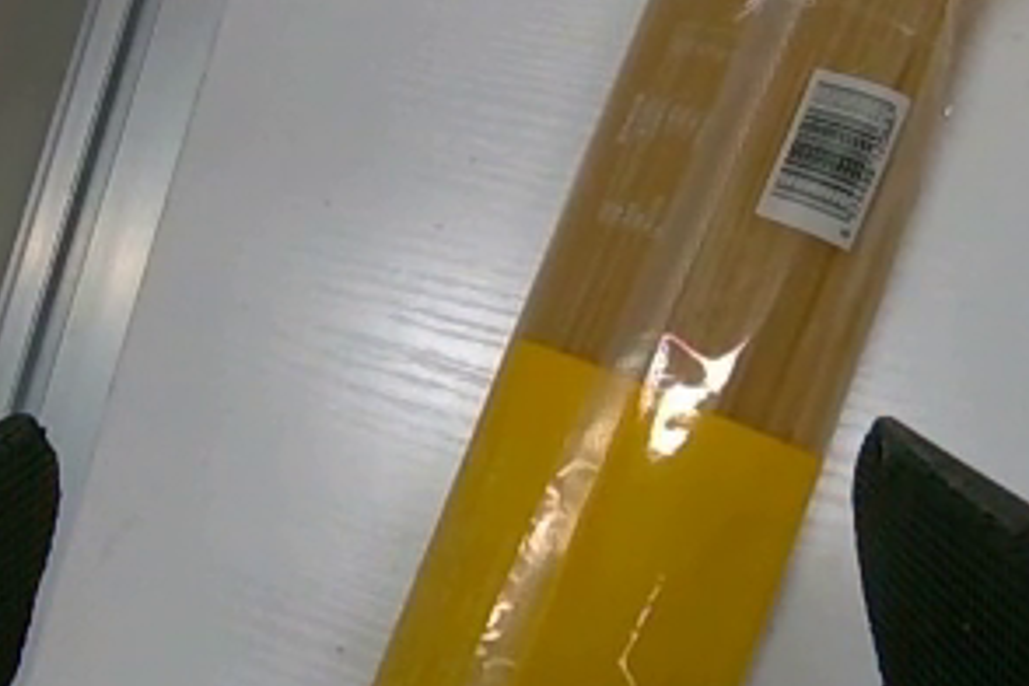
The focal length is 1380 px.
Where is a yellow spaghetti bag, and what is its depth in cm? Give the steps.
Position in the image: (565, 663)
Opposite edges: (504, 354), (814, 476)
Span in pixels = √((814 − 504)² + (476 − 354)²) = 333 px
Actual span ≈ 7.6 cm
Distance = focal length × actual span ÷ span in pixels = 1380 × 7.6 ÷ 333 = 31.5 cm
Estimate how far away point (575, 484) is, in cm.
30.9
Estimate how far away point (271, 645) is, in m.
0.35
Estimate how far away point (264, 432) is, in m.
0.36
